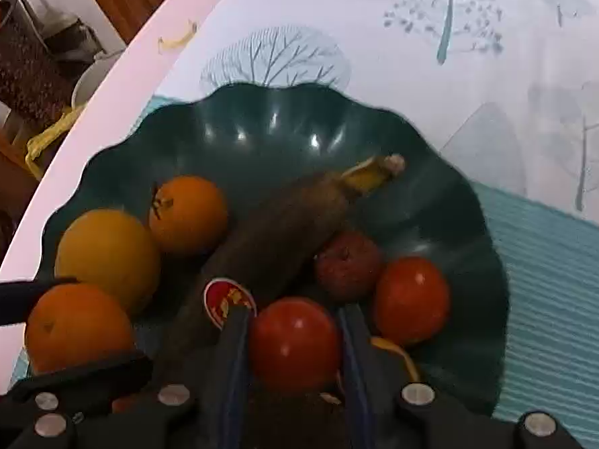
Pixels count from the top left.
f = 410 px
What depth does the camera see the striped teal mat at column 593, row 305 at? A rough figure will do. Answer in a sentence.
The striped teal mat at column 593, row 305 has a depth from the camera of 6 inches.
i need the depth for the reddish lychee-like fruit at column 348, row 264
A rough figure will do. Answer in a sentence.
In camera coordinates, the reddish lychee-like fruit at column 348, row 264 has a depth of 6 inches.
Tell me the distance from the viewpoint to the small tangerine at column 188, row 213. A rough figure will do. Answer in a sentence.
From where the picture was taken, the small tangerine at column 188, row 213 is about 7 inches away.
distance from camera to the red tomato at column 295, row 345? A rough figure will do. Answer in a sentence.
Relative to the camera, the red tomato at column 295, row 345 sits at a depth of 4 inches.
